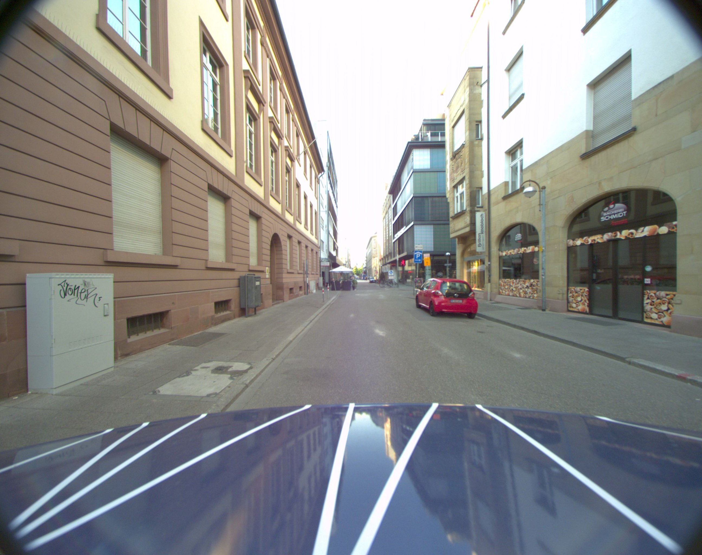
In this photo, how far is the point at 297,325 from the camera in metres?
8.28

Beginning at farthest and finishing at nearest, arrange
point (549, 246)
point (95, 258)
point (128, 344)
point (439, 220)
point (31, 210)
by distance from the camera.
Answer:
point (439, 220), point (549, 246), point (128, 344), point (95, 258), point (31, 210)

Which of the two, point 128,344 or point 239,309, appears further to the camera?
point 239,309

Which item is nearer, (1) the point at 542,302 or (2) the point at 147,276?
(2) the point at 147,276

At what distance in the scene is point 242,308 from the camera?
852 centimetres

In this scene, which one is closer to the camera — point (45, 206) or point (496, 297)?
point (45, 206)

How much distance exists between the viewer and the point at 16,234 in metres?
3.00

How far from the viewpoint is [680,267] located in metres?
5.43

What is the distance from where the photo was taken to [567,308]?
8.58 metres

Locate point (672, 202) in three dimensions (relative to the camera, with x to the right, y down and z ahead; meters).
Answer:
(7.20, -1.76, 5.56)

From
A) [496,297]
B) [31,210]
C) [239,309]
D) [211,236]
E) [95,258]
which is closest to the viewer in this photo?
[31,210]

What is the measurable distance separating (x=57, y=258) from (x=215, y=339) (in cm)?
343

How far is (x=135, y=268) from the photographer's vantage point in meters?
4.55

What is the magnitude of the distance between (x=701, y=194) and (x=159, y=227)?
11.4 m

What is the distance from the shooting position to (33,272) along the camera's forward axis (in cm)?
315

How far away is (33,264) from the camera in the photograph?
3.16m

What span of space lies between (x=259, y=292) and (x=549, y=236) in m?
11.4

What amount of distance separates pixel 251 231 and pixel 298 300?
6698 mm

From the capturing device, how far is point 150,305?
490cm

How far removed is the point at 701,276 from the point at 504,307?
6.53 metres

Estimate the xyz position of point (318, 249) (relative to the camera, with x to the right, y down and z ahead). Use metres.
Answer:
(-3.73, -3.37, 26.75)

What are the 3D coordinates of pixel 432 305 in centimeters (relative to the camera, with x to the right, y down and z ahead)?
(295, 92, 912)

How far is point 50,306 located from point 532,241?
1677cm
